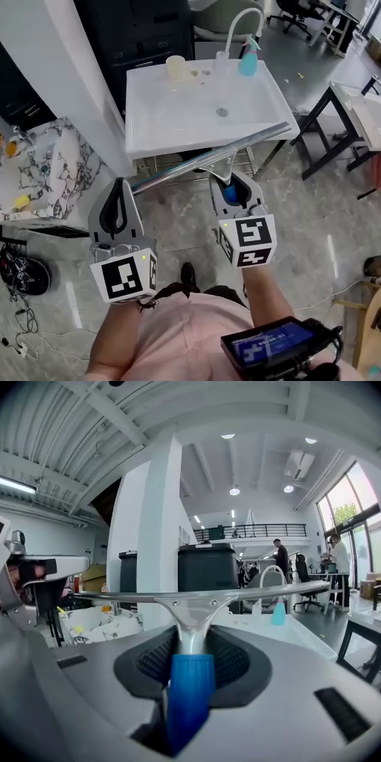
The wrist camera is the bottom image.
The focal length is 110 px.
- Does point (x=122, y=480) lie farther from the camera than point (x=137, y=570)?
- Yep
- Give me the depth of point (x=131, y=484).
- 1.36 metres
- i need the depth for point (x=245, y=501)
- 4.66 metres
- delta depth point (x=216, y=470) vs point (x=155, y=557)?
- 3.07 metres
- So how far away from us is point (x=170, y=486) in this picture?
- 0.76 metres
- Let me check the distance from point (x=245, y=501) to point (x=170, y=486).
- 5.57 metres
